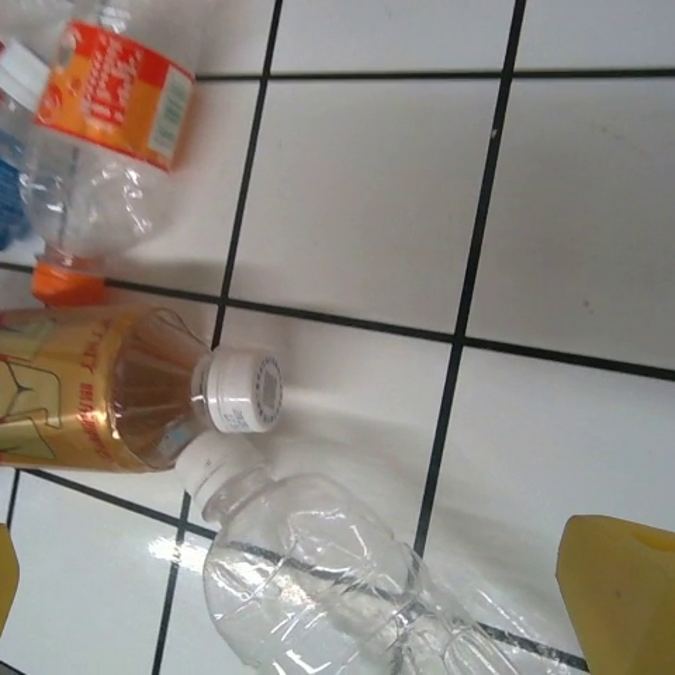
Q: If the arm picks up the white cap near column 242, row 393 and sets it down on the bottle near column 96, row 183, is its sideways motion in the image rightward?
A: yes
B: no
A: B
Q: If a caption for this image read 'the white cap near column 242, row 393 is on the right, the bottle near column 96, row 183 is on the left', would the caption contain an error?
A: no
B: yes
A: A
